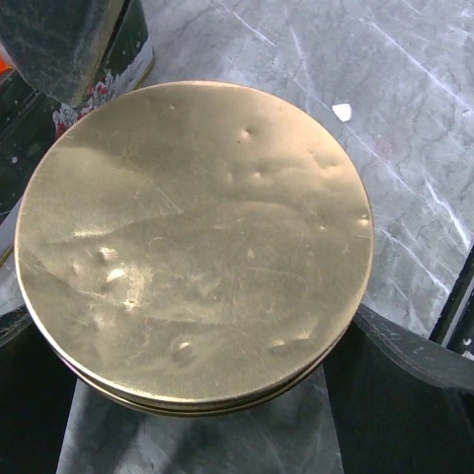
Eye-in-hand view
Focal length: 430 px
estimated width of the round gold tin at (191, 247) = 8 cm.
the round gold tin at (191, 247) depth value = 9 cm.
